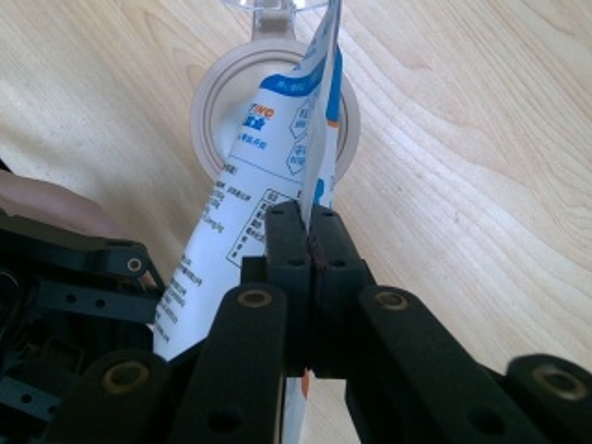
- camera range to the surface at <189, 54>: 27 cm
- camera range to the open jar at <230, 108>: 18 cm
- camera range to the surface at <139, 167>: 27 cm
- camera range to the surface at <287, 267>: 8 cm
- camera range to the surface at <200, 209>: 27 cm
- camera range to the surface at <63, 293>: 14 cm
